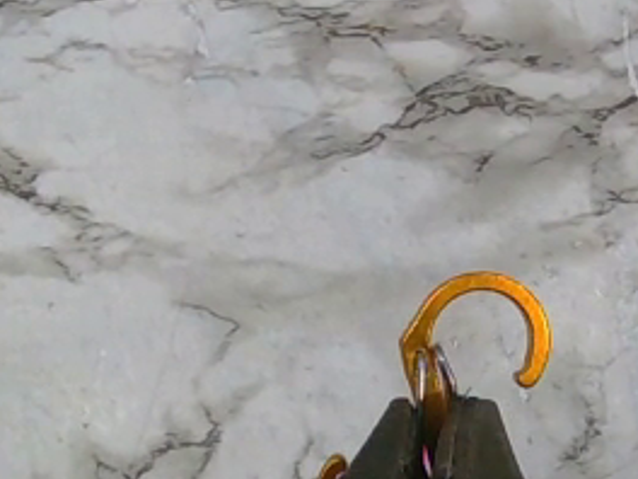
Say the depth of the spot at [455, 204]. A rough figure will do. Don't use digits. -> Two hundred sixty-seven millimetres
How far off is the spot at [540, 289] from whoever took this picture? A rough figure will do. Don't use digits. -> Two hundred sixty-four millimetres
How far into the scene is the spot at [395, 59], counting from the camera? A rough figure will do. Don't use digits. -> Two hundred seventy-six millimetres
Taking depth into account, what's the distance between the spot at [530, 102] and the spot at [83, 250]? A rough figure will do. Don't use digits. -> One hundred thirty-one millimetres
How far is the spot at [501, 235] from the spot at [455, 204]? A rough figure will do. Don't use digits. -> Sixteen millimetres
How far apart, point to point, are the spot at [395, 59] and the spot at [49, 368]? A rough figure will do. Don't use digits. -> One hundred twenty-five millimetres
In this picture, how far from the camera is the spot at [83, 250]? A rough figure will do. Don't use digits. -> Two hundred fifty-four millimetres
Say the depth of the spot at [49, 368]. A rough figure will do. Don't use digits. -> Two hundred forty-six millimetres
